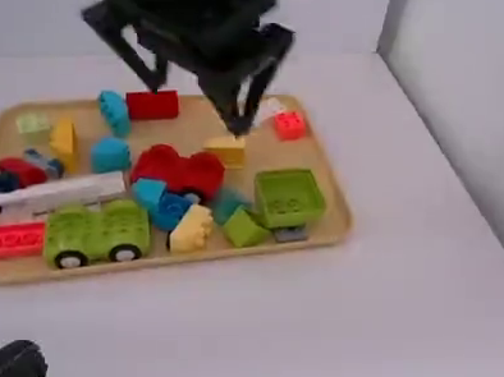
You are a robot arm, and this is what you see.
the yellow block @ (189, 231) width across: 1.4 inches
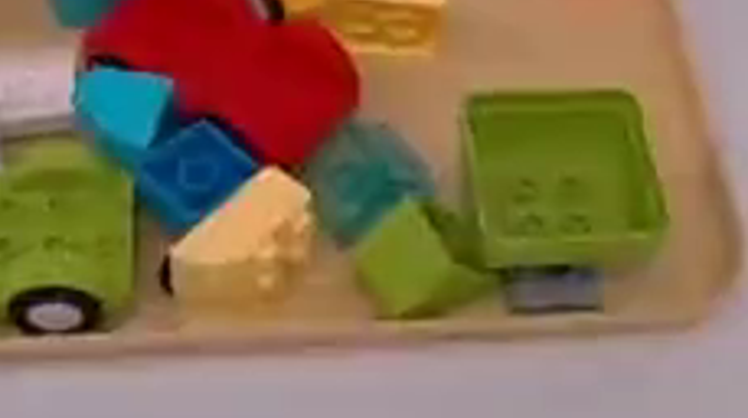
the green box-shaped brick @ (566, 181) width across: 2.7 inches
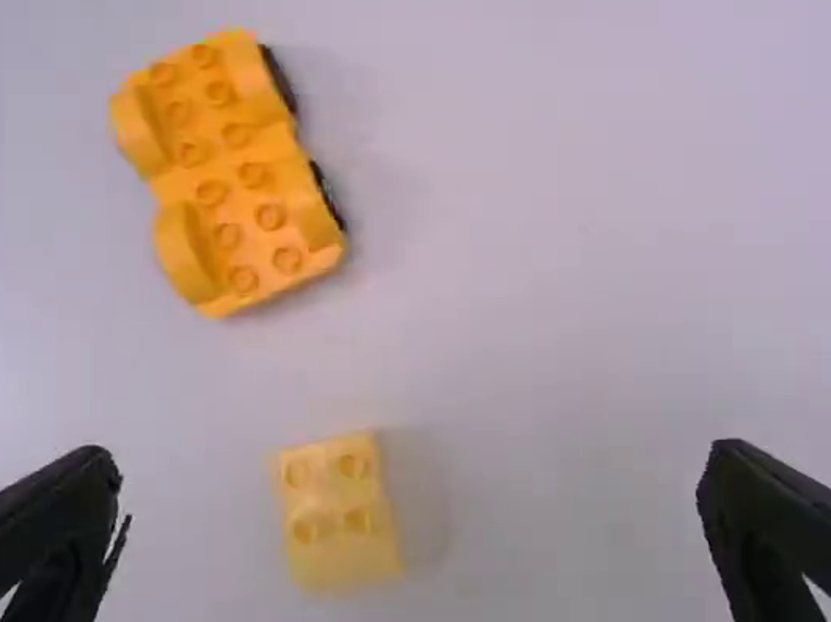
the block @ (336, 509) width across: 1.3 inches
